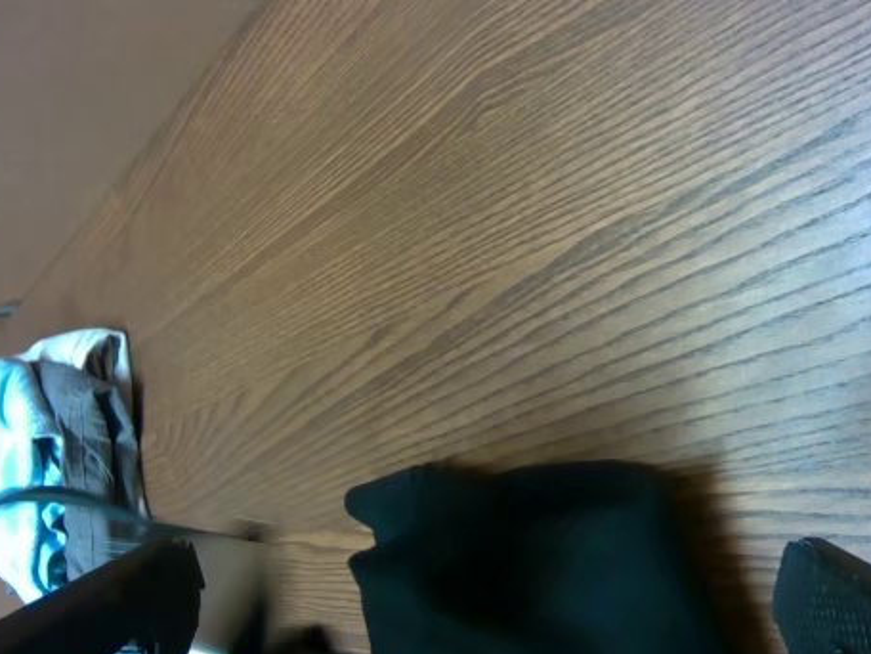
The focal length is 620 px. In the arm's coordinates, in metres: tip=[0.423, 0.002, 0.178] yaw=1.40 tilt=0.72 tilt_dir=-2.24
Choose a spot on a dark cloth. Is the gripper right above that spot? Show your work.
Dark cloth: at (533, 591)
Where the gripper would land: (783, 393)
Gap right in the picture ≈ -0.089 m
Gap up in the picture ≈ -0.096 m
Picture right, in the arm's axes = (cos(yaw), sin(yaw)) = (cos(1.40), sin(1.40)) = (0.170, 0.985)
Picture up, in the arm's axes = (-sin(yaw), cos(yaw)) = (-0.985, 0.170)
Move = gap right × picture right + gap up × picture up = -0.089 × (0.170, 0.985) + (-0.096) × (-0.985, 0.170) = (0.079, -0.104) m
Target = tip + move = (0.423, 0.002) + (0.079, -0.104) = (0.502, -0.102) m
Length of the move = √(0.079² + (-0.104)²) = 0.131 m
Lined up (within 0.02 m)? 0.131 ≥ 0.02, so no
